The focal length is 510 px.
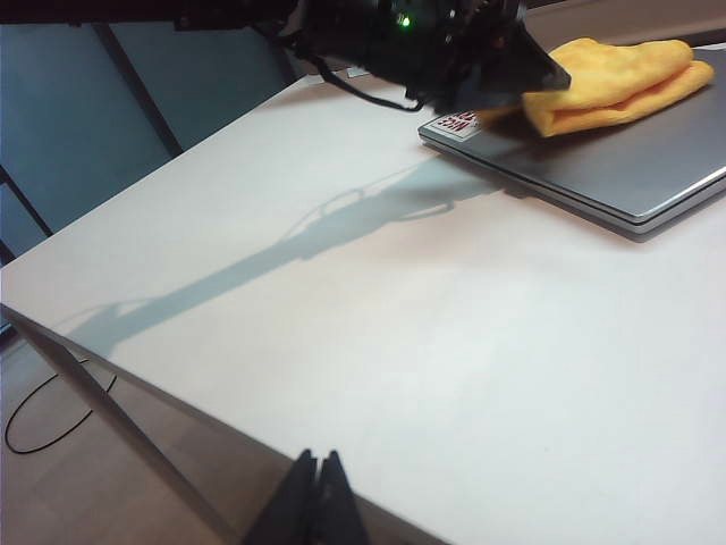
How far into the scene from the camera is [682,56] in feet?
1.32

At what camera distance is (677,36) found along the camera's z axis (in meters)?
0.60

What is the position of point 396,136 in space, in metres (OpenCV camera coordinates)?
(0.033, -0.166, 0.640)

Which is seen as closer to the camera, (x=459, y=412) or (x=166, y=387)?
(x=459, y=412)

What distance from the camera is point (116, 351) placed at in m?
0.45

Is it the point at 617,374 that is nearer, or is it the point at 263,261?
the point at 617,374

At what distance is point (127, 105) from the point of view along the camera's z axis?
8.132ft

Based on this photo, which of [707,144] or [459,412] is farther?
[707,144]

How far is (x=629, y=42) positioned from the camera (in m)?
0.65

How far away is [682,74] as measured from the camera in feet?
1.33

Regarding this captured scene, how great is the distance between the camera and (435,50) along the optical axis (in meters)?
0.35

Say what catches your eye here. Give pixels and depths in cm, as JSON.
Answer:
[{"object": "folded rag", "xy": [618, 70], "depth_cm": 42.9}, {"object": "laptop", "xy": [635, 165], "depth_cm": 35.7}]

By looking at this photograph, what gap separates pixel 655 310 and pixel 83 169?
8.576 feet

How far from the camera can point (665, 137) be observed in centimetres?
37.3

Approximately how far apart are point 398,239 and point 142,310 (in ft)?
0.86

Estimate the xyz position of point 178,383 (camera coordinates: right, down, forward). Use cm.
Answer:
(-13.9, 8.2, 37.7)

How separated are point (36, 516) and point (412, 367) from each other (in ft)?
4.86

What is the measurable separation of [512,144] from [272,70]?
2.87 m
